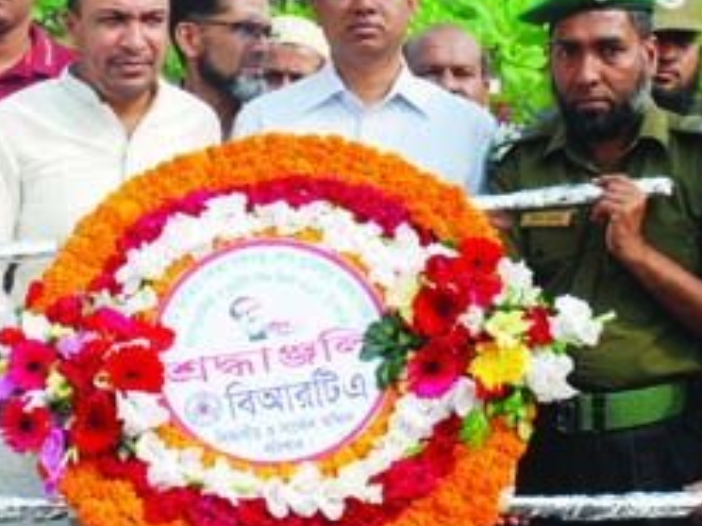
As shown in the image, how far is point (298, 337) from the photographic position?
2.28m

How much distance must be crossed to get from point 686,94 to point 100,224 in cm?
232

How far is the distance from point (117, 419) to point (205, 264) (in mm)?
284

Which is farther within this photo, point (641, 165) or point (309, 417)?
point (641, 165)

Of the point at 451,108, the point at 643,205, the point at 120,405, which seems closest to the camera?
the point at 120,405

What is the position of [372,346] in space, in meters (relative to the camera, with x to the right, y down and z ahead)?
(0.03, 0.12, 2.28)

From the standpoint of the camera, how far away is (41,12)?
898 centimetres

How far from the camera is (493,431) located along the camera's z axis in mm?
2269

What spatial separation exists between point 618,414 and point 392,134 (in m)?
0.82

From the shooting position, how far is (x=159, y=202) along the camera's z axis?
2.47m

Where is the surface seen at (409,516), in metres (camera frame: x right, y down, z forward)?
(0.08, 0.36, 2.19)

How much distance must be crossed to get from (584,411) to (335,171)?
747mm

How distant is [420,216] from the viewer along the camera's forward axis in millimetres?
2421

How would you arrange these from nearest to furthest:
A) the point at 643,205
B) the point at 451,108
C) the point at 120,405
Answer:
the point at 120,405
the point at 643,205
the point at 451,108

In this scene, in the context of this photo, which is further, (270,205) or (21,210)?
(21,210)

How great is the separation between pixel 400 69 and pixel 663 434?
101 cm

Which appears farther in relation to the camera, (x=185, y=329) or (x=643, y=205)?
(x=643, y=205)

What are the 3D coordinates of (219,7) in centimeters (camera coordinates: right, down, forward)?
(-36, -69, 412)

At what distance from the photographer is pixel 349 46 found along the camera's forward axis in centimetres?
327

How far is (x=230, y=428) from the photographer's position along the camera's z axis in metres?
2.23

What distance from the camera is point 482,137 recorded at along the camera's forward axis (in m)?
3.32

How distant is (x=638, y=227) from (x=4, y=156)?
1271 millimetres

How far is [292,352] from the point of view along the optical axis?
7.43ft
